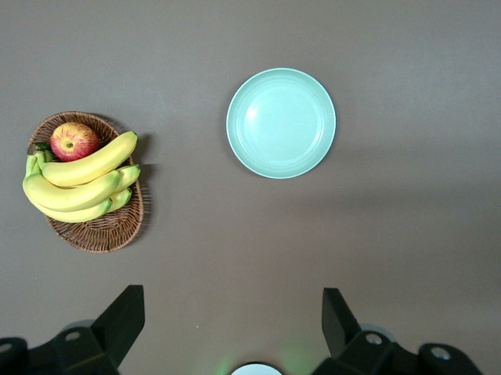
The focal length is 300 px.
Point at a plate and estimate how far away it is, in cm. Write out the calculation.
Pixel: (280, 119)
Edges: (281, 68), (281, 178)
Apparent size = 178 - 68 = 110 px
Actual size ≈ 19.8 cm
Distance from the camera = focal length × actual size / apparent size = 300 × 19.8 / 110 = 54.0 cm
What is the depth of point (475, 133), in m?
0.573
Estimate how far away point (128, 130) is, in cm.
58.4
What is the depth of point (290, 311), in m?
0.664
